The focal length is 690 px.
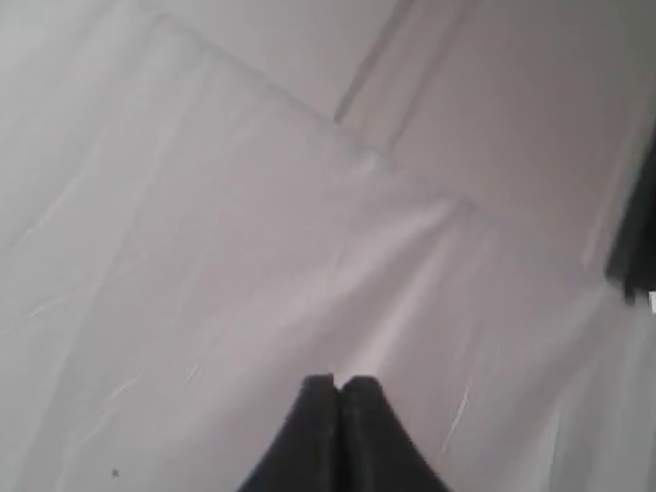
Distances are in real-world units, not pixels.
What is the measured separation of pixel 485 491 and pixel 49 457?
0.246 meters

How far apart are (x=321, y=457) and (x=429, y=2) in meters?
0.484

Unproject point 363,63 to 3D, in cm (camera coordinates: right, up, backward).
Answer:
(2.5, 12.8, -48.5)

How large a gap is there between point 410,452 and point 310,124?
1.220 ft

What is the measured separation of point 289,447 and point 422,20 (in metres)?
0.469

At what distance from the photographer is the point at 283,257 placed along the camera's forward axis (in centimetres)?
40.6

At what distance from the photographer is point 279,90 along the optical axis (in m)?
0.451

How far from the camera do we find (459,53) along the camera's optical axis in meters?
0.512

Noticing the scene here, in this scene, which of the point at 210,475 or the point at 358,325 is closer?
the point at 210,475

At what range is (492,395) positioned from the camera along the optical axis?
0.437 metres

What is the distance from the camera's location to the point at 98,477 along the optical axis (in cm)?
34.6

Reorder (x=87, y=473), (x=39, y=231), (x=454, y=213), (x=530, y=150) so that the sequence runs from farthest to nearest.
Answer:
(x=530, y=150) > (x=454, y=213) > (x=39, y=231) > (x=87, y=473)

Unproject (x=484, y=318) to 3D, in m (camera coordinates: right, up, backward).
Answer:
(0.103, -0.048, -0.454)

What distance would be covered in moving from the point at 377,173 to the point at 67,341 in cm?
21.2

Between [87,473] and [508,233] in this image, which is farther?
[508,233]

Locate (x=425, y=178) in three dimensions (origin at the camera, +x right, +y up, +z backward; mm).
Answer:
(66, 46, -468)

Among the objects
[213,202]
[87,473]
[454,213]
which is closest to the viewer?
[87,473]

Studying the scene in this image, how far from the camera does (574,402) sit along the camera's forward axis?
457 mm

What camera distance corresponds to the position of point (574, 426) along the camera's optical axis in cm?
45.1

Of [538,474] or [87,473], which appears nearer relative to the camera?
[87,473]

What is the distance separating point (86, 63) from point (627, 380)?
40.7cm

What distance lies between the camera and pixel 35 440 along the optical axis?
0.343m

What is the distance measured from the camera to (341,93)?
18.60 inches
